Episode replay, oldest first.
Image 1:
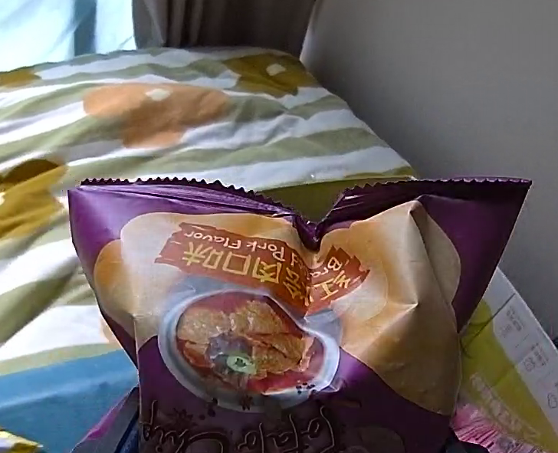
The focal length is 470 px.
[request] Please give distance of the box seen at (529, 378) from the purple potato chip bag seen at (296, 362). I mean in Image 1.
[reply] About 326 millimetres.
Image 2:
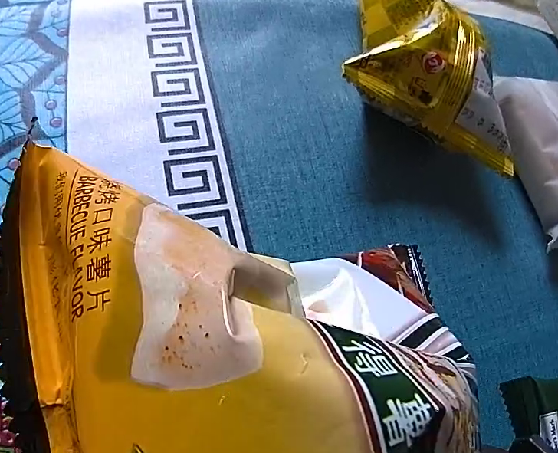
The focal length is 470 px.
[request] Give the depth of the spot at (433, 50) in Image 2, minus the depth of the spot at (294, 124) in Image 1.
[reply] -855 millimetres.
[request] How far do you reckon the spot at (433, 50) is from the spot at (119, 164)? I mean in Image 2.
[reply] About 142 millimetres.
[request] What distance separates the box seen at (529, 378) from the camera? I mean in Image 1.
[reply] About 326 millimetres.
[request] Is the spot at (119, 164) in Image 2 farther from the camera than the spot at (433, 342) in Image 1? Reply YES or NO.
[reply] YES.
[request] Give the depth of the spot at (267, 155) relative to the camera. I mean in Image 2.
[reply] About 202 millimetres.
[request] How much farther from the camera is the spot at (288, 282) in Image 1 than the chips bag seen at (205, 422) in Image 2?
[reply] 27 millimetres.
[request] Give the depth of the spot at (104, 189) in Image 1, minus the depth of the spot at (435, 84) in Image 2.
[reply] -75 millimetres.
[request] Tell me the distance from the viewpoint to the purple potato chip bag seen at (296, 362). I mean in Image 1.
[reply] About 84 millimetres.
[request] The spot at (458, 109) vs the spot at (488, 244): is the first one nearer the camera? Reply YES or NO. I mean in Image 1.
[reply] NO.
